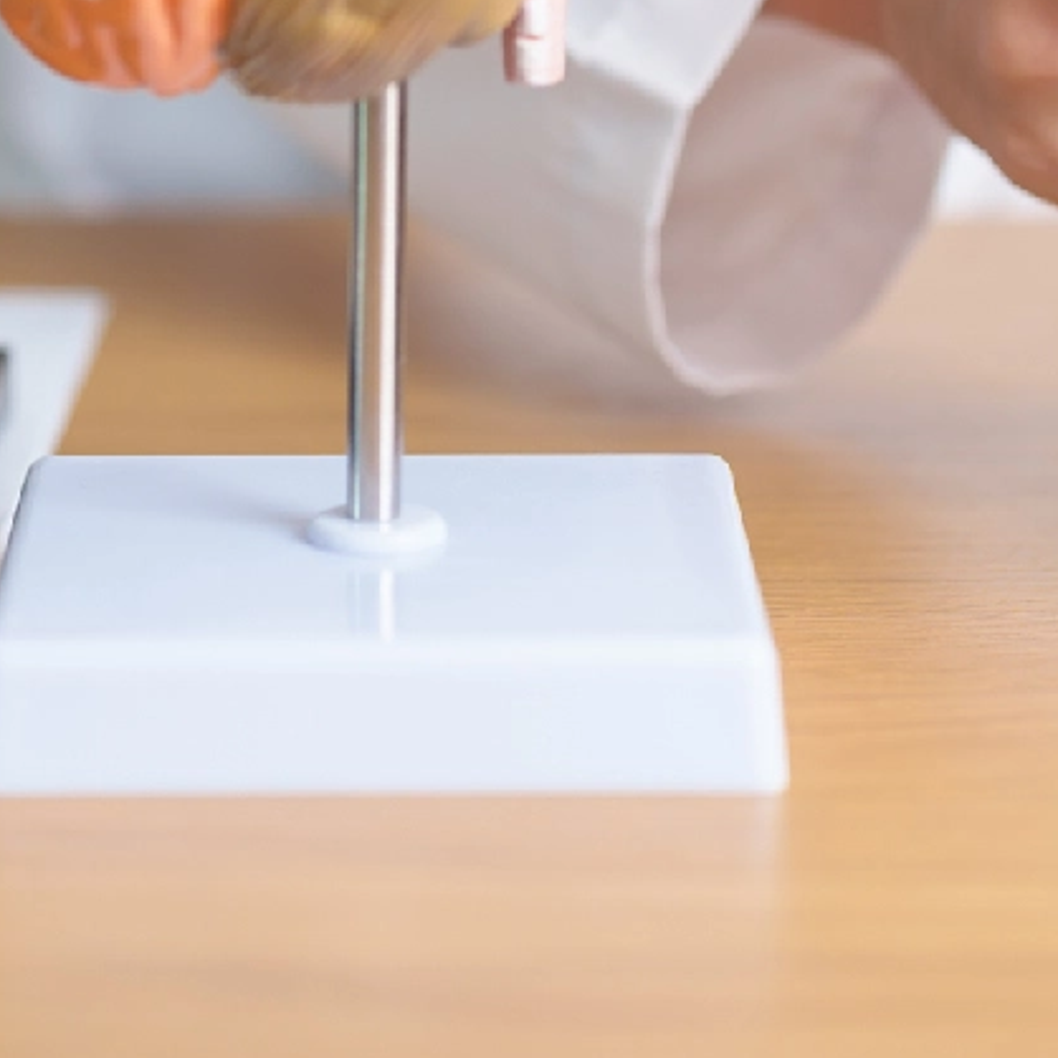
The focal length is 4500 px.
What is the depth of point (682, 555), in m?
0.746
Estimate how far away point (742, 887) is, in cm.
68.5
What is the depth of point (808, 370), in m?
0.919
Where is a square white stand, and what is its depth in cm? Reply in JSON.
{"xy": [385, 646], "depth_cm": 71.5}
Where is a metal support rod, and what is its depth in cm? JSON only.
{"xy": [375, 312], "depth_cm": 75.2}
